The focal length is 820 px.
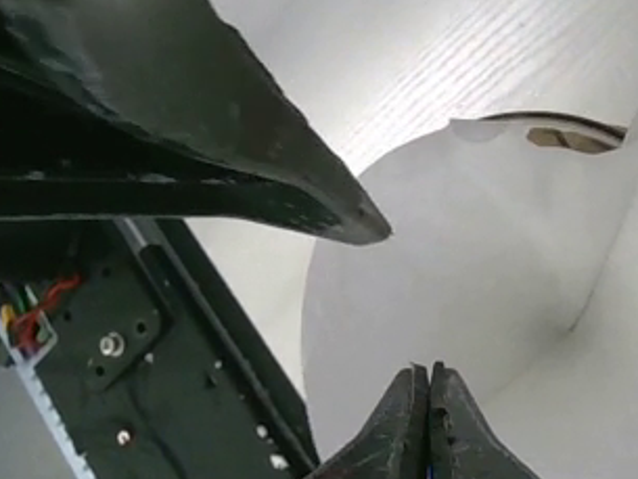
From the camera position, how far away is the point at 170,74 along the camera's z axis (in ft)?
0.30

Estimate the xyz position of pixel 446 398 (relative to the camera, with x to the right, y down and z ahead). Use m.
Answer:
(0.019, 0.023, 0.119)

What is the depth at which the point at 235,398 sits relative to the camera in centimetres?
45.0

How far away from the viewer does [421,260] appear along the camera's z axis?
22.1 cm

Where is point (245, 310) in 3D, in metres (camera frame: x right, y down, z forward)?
(-0.038, 0.038, 0.449)

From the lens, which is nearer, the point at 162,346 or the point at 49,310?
the point at 162,346

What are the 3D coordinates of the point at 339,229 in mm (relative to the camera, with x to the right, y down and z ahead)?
(4, -2, 151)

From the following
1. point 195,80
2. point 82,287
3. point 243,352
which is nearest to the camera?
point 195,80

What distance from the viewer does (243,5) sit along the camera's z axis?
1.487 ft

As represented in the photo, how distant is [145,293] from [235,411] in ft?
0.28

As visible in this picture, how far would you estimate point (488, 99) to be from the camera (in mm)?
377

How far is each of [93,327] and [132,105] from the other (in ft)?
1.40

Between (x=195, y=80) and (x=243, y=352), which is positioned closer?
(x=195, y=80)

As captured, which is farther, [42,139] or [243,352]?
[243,352]

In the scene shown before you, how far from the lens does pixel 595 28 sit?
349mm

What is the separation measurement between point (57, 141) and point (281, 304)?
31.6 cm

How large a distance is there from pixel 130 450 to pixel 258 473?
8.5cm

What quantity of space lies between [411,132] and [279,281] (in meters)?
0.11

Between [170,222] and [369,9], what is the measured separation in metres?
0.16

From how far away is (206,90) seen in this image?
9.7 cm

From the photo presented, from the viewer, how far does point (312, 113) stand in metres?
0.43

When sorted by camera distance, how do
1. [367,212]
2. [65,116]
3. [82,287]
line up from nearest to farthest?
1. [65,116]
2. [367,212]
3. [82,287]

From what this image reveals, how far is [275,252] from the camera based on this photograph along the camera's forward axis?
0.44 m
